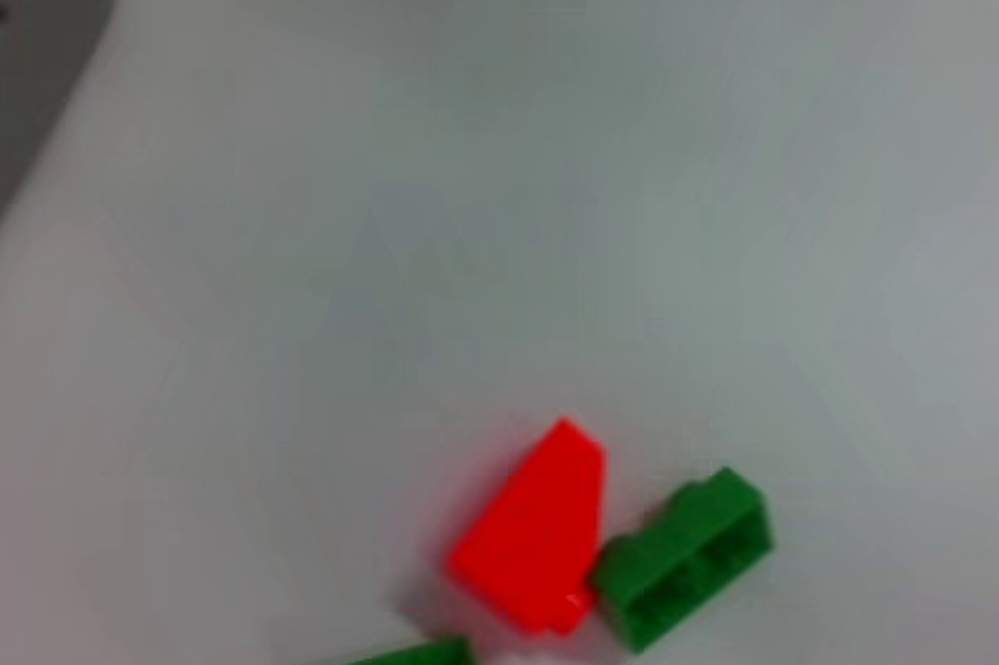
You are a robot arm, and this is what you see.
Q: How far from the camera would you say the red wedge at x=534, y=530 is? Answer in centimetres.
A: Depth: 20.9 centimetres.
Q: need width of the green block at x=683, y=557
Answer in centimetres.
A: Somewhere near 1.7 centimetres.
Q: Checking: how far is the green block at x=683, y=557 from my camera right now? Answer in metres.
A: 0.209 metres, roughly.
